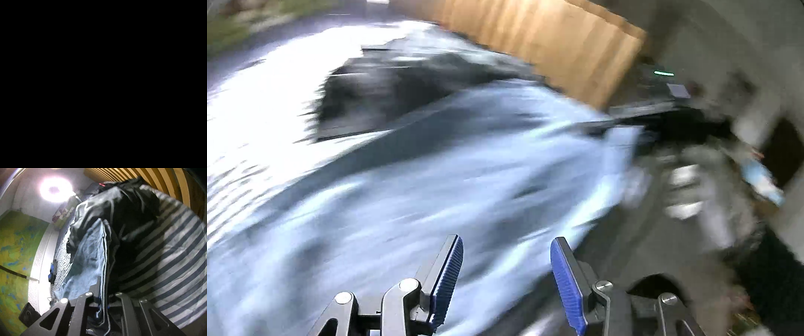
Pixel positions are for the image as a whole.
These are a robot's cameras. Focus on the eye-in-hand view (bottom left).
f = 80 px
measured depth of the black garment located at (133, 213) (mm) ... 164
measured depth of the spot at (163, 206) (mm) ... 135
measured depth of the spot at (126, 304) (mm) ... 64
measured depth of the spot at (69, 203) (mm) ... 1048
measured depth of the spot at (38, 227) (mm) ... 1232
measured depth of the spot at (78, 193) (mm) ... 495
